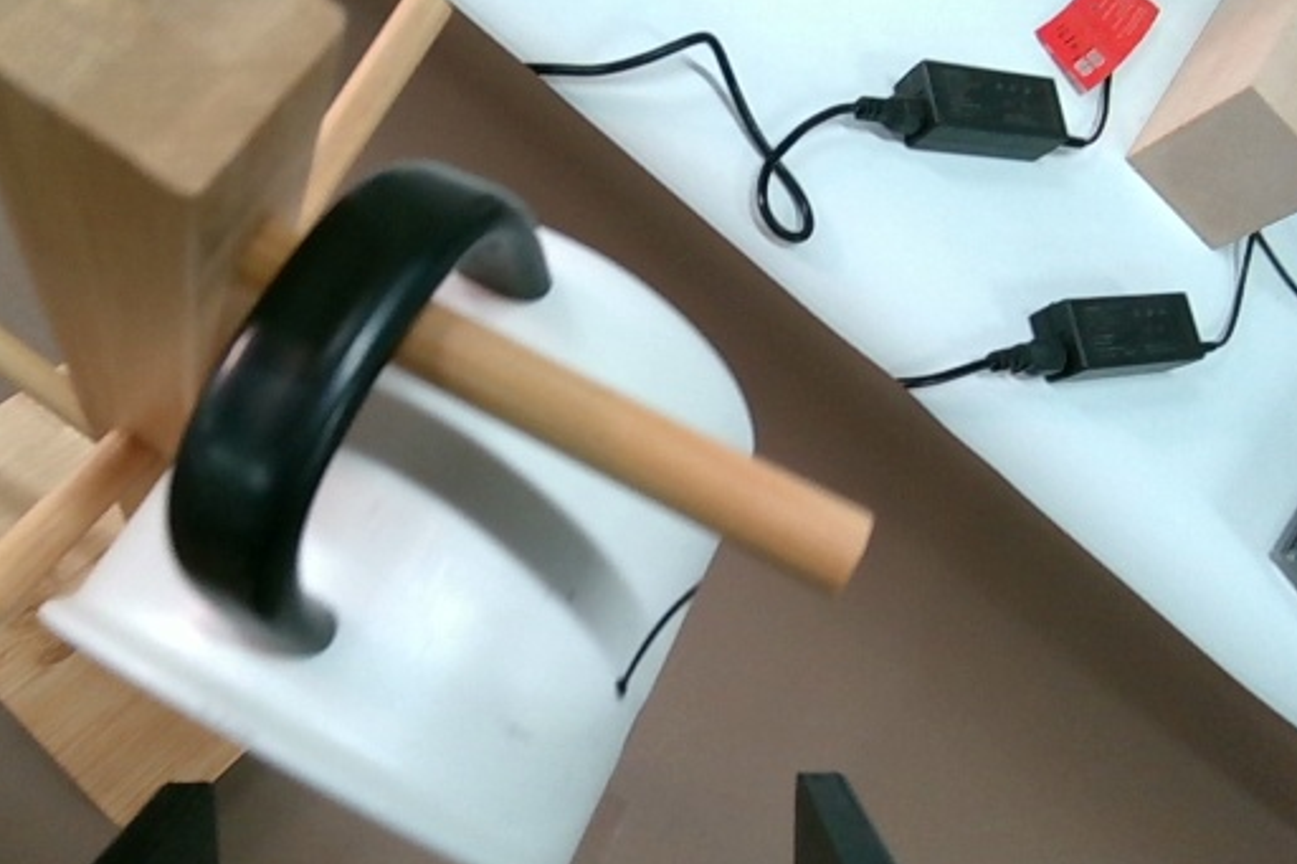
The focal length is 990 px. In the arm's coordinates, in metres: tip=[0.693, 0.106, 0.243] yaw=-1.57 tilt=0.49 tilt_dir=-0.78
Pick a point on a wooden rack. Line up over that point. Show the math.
Wooden rack: at (135, 89)
Where the gripper would land: (511, 800)
Offset right in the picture: about -0.059 m
Offset up in the picture: about 0.070 m
Picture right, in the arm's axes = (cos(yaw), sin(yaw)) = (cos(-1.57), sin(-1.57)) = (0.001, -1.000)
Picture up, in the arm's axes = (-sin(yaw), cos(yaw)) = (1.000, 0.001)
Move = offset right * picture right + offset up * picture up = -0.059 * (0.001, -1.000) + 0.070 * (1.000, 0.001) = (0.070, 0.059) m
New position = tip + move = (0.693, 0.106) + (0.070, 0.059) = (0.763, 0.165) m
Length of the move = sqrt(0.070^2 + 0.059^2) = 0.092 m
Lined up to begin with (within 0.02 m)? 0.092 >= 0.02, so no
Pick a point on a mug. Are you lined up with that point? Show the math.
Mug: at (439, 647)
Where the gripper would land: (511, 800)
Offset right in the picture: about -0.021 m
Offset up in the picture: about 0.024 m
Picture right, in the arm's axes = (cos(yaw), sin(yaw)) = (cos(-1.57), sin(-1.57)) = (0.001, -1.000)
Picture up, in the arm's axes = (-sin(yaw), cos(yaw)) = (1.000, 0.001)
Move = offset right * picture right + offset up * picture up = -0.021 * (0.001, -1.000) + 0.024 * (1.000, 0.001) = (0.024, 0.021) m
New position = tip + move = (0.693, 0.106) + (0.024, 0.021) = (0.717, 0.127) m
Length of the move = sqrt(0.024^2 + 0.021^2) = 0.032 m
Lined up (within 0.02 m)? 0.032 >= 0.02, so no
